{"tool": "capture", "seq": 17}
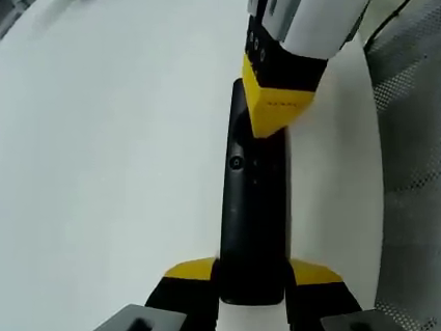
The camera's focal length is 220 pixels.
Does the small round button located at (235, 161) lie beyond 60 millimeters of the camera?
Yes

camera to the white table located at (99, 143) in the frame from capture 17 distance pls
Roughly 168 millimeters

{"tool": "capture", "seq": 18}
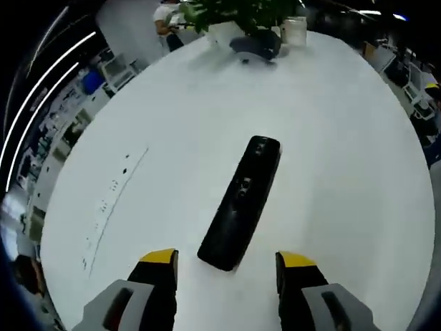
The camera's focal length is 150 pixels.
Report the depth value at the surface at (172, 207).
Roughly 177 millimeters

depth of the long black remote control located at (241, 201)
Roughly 146 millimeters

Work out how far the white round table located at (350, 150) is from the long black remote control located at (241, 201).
Roughly 174 millimeters

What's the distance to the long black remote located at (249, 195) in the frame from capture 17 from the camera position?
Roughly 130 millimeters

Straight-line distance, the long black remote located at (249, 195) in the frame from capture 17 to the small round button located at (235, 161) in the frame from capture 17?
Roughly 23 millimeters

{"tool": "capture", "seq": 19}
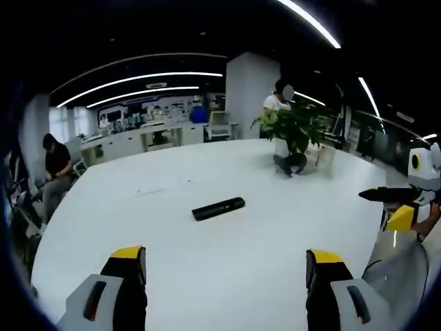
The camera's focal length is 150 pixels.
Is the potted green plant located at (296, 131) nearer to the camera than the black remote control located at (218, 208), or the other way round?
The black remote control

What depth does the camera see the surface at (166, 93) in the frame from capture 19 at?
Roughly 3612 millimeters

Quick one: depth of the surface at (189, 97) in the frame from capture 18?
Roughly 299 millimeters

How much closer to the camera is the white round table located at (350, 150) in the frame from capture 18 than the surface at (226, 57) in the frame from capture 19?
2464 millimeters

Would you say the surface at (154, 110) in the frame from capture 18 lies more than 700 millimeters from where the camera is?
No

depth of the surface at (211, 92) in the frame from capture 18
Roughly 290 millimeters

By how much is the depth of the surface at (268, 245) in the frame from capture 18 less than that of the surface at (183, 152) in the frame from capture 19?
760 millimeters

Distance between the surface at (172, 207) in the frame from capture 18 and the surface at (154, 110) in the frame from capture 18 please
Roughly 249 millimeters

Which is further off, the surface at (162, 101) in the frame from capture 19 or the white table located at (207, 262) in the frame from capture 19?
The surface at (162, 101) in the frame from capture 19

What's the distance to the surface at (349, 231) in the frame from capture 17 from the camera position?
Roughly 124 millimeters

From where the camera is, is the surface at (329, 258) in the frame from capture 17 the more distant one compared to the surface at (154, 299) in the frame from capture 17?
Yes

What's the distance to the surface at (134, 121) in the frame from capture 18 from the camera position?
Roughly 318 millimeters

